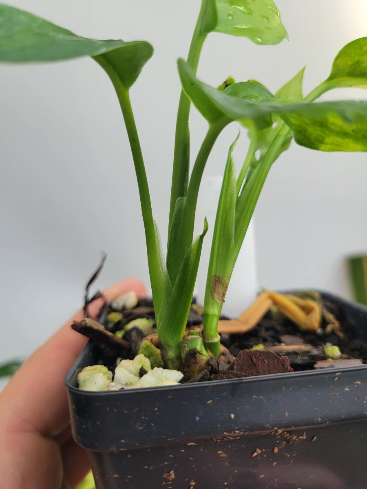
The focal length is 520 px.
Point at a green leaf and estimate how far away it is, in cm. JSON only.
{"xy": [222, 241], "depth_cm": 16.3}
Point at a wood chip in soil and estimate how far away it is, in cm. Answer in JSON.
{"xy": [260, 363], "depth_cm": 15.2}
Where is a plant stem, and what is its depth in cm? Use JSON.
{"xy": [248, 212], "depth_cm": 17.4}
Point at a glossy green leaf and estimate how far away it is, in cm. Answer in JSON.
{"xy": [180, 300], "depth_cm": 16.0}
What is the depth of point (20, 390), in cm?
20.6
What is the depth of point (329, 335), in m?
0.220
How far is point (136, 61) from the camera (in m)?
0.155
